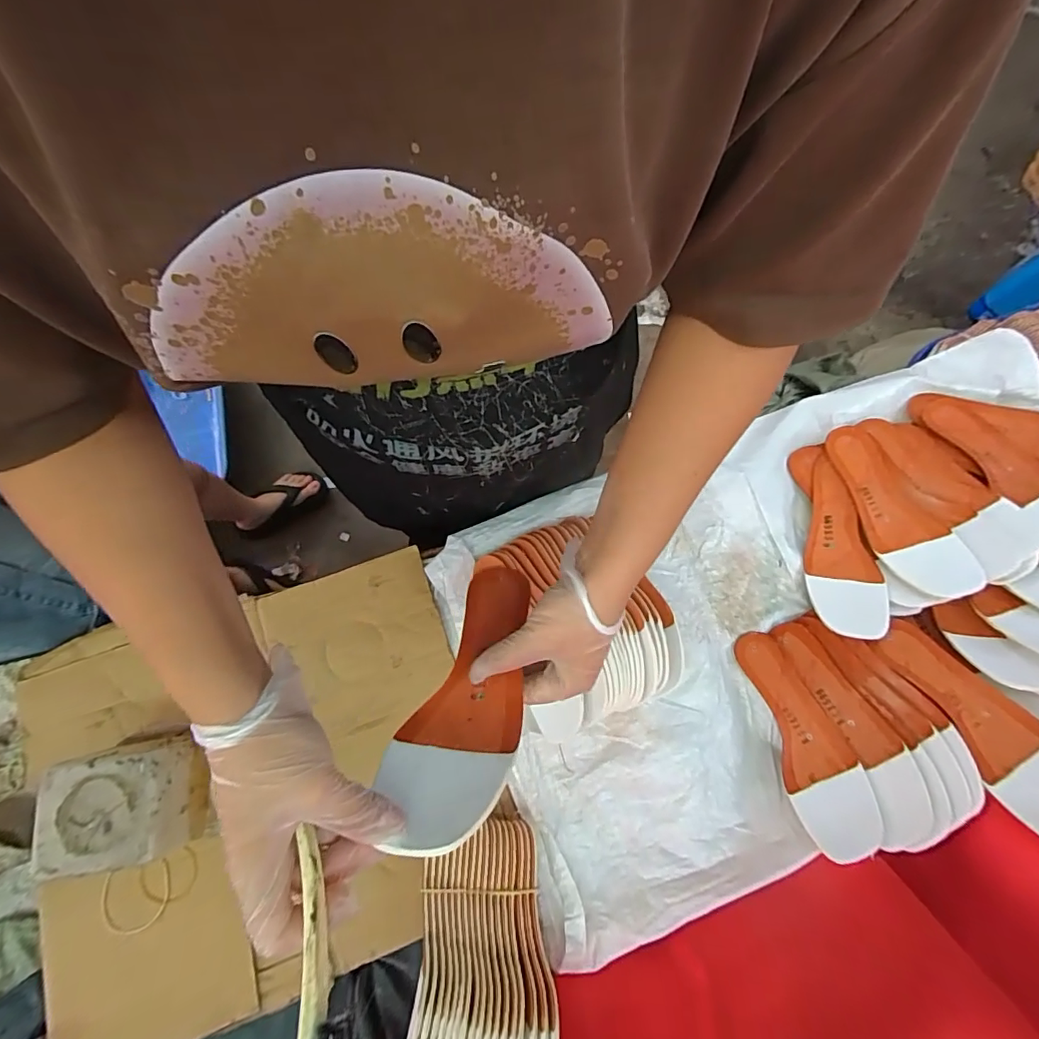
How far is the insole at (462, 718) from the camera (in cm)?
37.1
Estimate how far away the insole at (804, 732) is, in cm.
58.1
